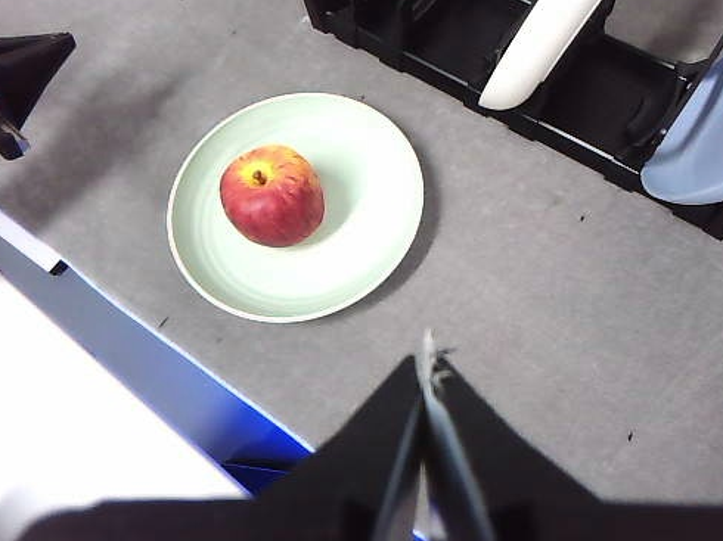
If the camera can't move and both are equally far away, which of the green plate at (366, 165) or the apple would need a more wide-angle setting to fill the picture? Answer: the green plate
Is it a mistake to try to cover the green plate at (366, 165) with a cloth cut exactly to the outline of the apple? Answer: yes
